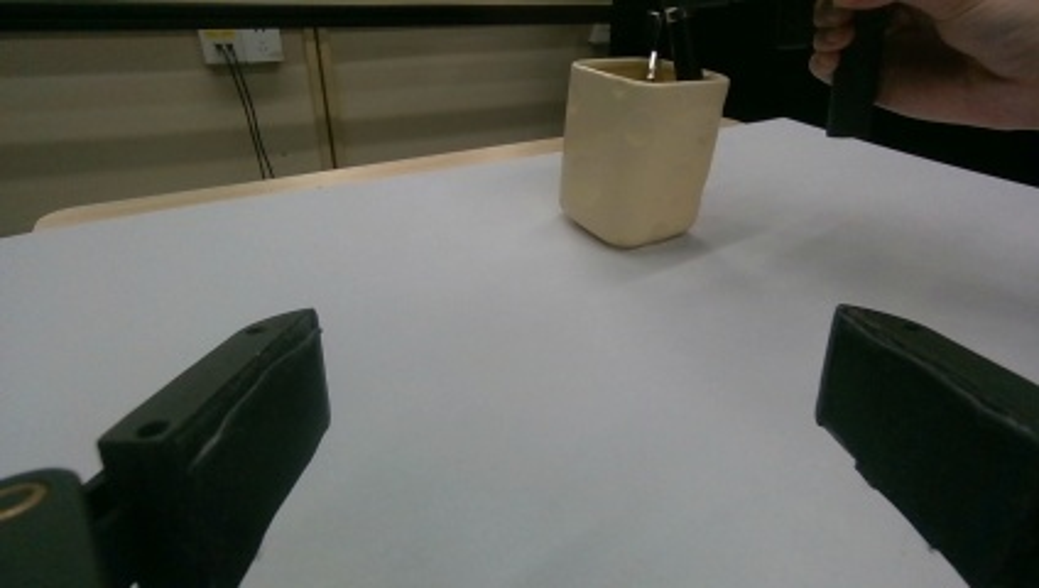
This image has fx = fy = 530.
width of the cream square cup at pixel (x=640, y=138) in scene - 0.094 m
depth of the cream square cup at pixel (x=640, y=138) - 0.314 m
